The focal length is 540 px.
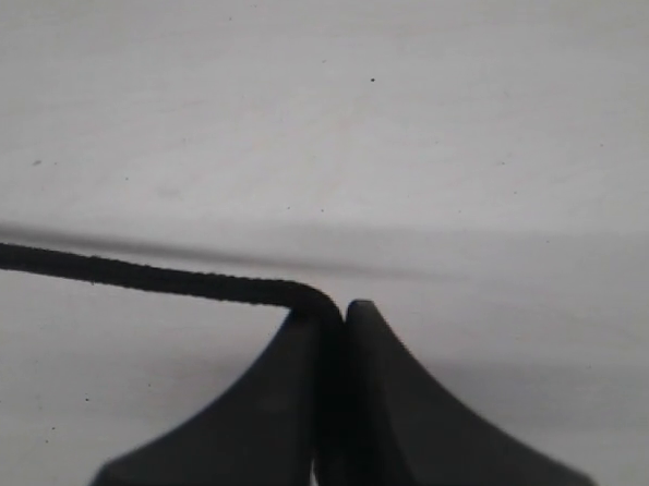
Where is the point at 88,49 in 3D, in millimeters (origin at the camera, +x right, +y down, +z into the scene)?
(-108, -89, 243)

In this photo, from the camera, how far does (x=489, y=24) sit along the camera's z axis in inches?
9.69

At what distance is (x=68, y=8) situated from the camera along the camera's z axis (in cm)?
24.2

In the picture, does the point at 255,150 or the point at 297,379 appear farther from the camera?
the point at 255,150

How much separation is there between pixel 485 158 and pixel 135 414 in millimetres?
197

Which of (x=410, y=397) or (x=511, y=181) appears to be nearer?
(x=410, y=397)

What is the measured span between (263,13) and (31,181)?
0.131 m

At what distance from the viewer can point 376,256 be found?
24.8 cm

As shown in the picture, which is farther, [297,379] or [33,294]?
[33,294]

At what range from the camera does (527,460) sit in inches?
2.45

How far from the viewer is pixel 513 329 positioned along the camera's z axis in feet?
0.819

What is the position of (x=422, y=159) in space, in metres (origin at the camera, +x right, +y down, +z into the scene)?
(0.045, -0.039, 0.247)

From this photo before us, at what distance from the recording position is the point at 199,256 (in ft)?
0.808

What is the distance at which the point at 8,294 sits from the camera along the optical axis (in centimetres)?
24.5

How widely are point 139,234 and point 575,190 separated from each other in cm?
20.1

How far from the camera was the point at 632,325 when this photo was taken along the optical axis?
0.250m

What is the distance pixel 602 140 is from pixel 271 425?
0.770 ft

